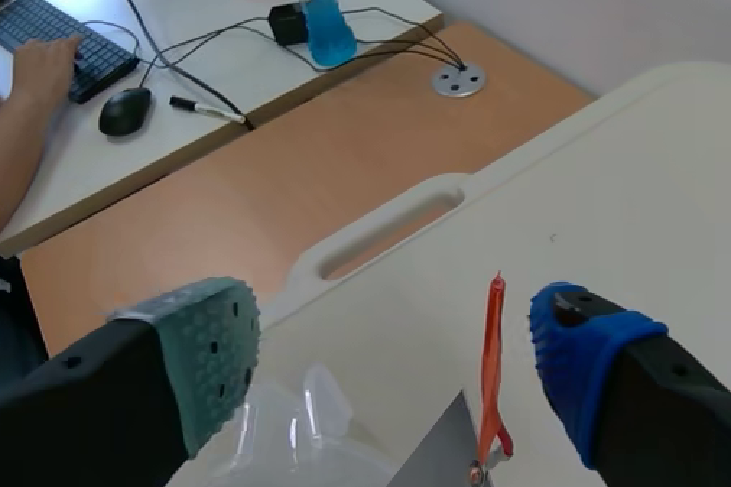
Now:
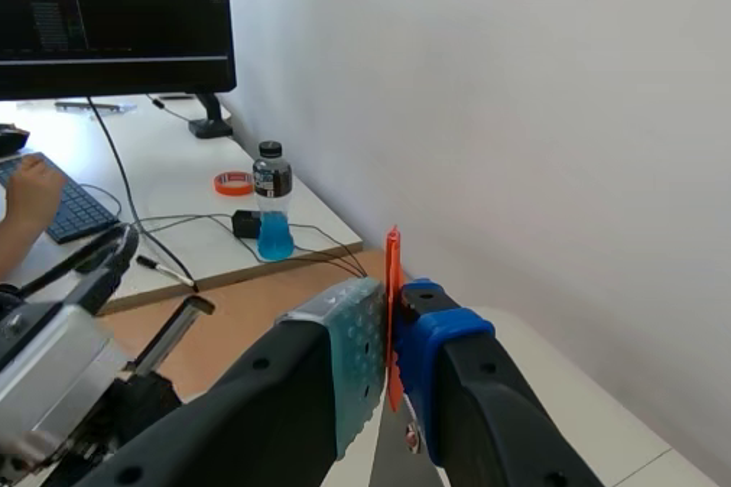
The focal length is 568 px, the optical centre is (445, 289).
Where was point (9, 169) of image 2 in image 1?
[3, 24]
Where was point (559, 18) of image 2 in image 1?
out of view
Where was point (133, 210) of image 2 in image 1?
[151, 40]
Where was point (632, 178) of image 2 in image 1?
out of view
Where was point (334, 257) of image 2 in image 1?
[412, 44]
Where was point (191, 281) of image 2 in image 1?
[240, 116]
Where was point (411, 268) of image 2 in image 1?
[516, 34]
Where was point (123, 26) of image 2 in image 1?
out of view
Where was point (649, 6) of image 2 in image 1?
out of view
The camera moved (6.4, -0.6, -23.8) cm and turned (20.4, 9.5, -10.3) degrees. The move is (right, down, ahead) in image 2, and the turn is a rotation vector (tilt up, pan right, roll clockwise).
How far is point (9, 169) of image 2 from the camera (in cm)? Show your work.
In image 1: (3, 24)
Lens distortion: too large to triangulate
Depth ≈ 123.9 cm
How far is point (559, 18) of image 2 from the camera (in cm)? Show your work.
In image 1: out of view, so can't triangulate
Depth ≈ 68.4 cm
